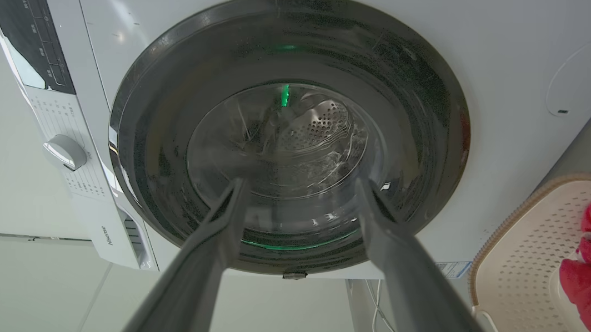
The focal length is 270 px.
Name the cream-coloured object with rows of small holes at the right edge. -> a laundry basket
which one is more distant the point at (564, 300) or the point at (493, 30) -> the point at (564, 300)
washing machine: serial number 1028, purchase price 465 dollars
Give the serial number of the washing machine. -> 1028
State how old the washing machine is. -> can't tell from the photo
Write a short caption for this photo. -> Gripper facing a front-loading washing machine
